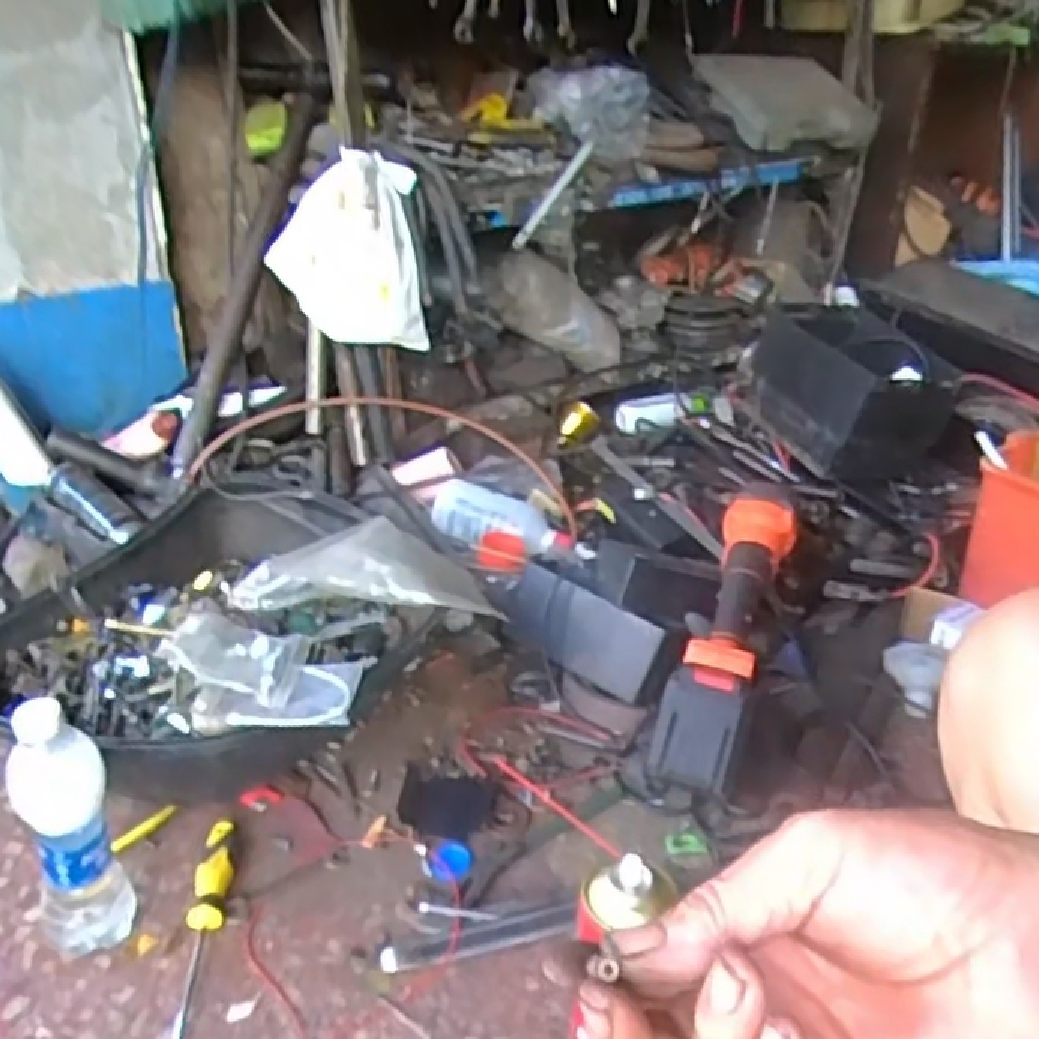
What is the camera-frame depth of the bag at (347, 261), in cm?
114.7
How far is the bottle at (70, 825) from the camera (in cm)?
73.5
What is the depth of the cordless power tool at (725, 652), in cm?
92.0
